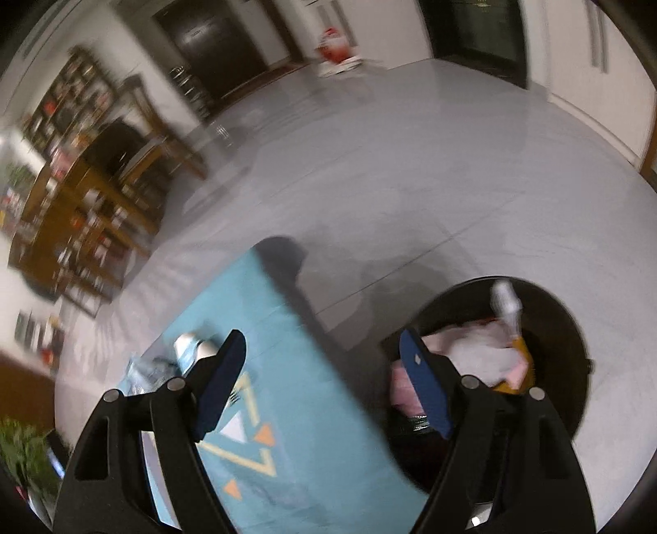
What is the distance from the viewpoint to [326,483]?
19.7 cm

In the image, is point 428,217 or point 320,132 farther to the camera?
point 320,132

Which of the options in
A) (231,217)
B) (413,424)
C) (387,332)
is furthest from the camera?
(231,217)

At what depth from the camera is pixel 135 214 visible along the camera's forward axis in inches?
48.37

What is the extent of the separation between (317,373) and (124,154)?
2.292 meters

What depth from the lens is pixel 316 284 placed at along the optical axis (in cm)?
72.3

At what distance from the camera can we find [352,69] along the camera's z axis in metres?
1.720

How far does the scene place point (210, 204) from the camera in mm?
1255

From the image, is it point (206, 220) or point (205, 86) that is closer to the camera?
point (206, 220)

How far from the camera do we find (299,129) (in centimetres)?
132.3

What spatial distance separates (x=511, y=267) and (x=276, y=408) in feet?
2.004

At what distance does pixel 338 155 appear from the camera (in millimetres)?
1018

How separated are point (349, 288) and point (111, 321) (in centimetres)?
157.9

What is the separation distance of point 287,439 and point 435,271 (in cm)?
52.1

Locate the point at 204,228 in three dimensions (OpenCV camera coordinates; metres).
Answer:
(-0.602, -0.193, 1.145)

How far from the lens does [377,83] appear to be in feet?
4.480

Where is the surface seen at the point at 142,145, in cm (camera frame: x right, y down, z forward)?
(-156.4, -103.3, 154.4)
